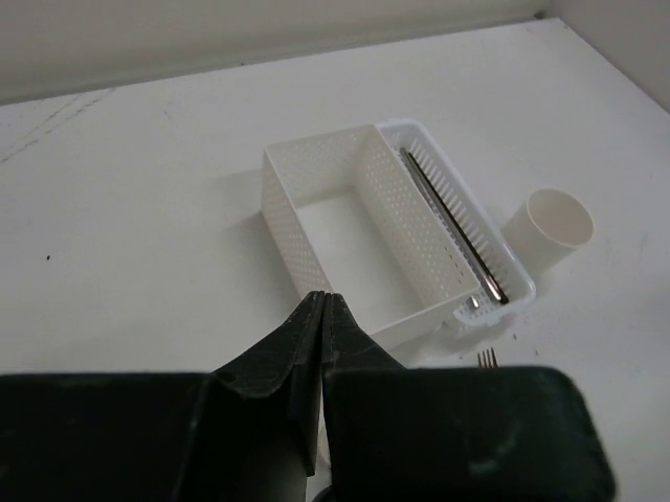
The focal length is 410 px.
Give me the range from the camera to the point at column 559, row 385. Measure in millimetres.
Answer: 34 millimetres
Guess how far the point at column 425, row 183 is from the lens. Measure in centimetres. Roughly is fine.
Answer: 51 centimetres
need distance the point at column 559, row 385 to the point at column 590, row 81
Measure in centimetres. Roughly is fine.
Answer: 88 centimetres
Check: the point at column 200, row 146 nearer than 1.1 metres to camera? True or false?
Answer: true
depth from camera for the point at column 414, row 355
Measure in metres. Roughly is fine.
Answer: 0.40 metres
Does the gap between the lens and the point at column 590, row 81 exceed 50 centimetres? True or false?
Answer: true
